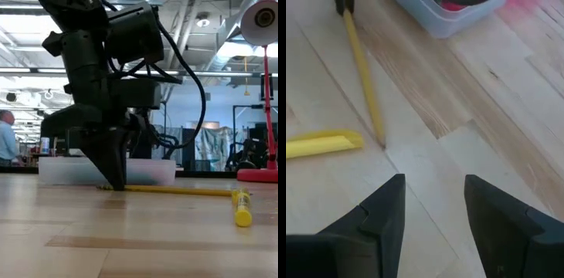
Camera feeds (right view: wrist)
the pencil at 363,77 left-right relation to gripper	left
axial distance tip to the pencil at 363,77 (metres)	0.134
